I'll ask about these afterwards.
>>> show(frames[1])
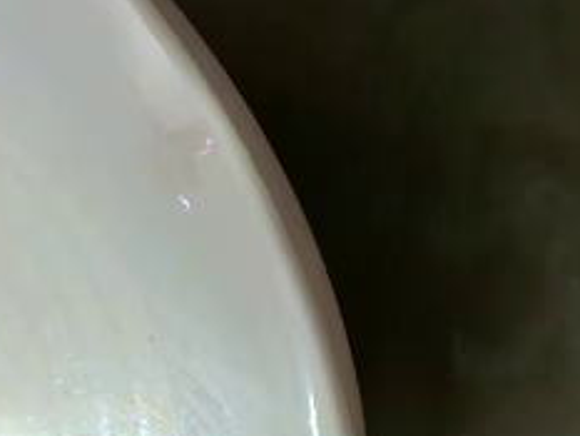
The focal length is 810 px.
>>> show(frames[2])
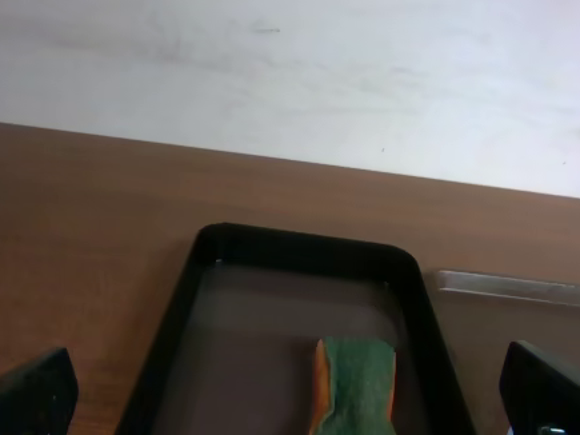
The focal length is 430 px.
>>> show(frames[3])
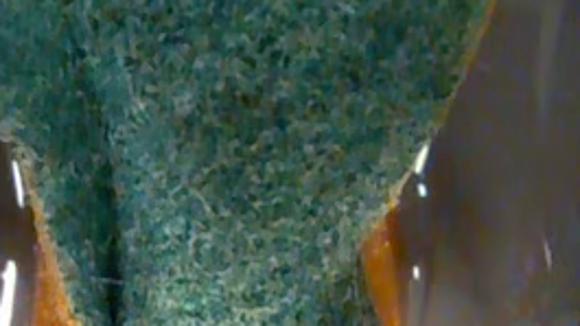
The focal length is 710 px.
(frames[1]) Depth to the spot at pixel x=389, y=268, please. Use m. 0.101 meters
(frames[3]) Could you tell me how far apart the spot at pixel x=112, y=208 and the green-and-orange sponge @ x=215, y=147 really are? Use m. 0.013 meters
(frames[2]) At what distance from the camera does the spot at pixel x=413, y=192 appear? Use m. 0.585 meters
